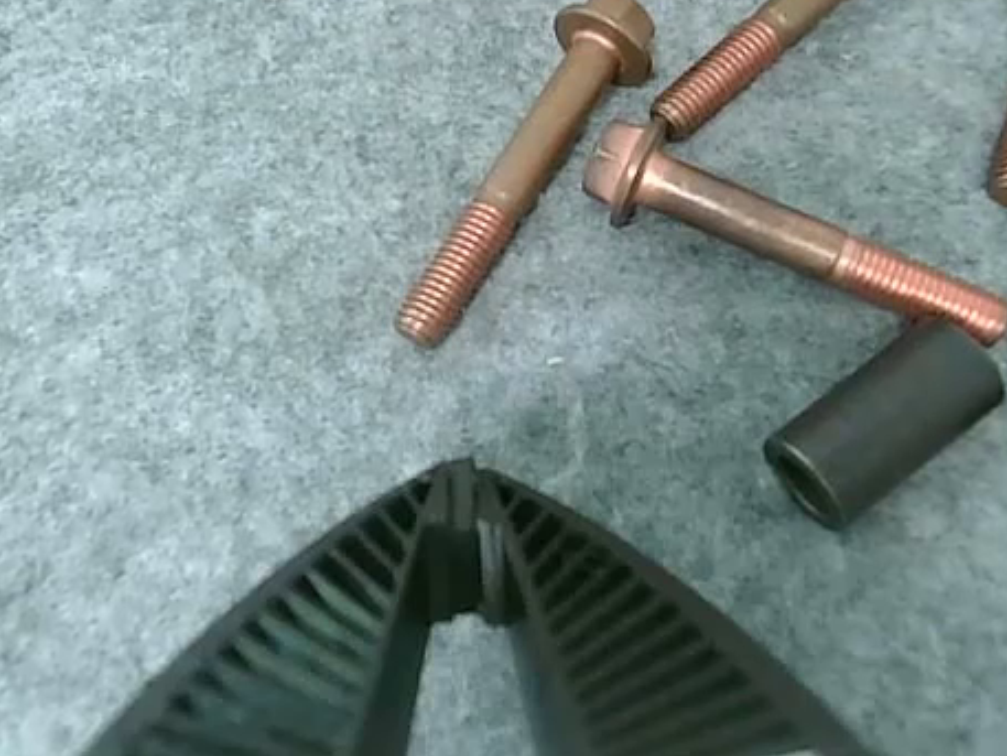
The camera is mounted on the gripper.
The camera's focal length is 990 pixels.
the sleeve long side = 4 cm.
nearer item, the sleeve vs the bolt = The sleeve.
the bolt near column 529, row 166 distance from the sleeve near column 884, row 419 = 7 cm.
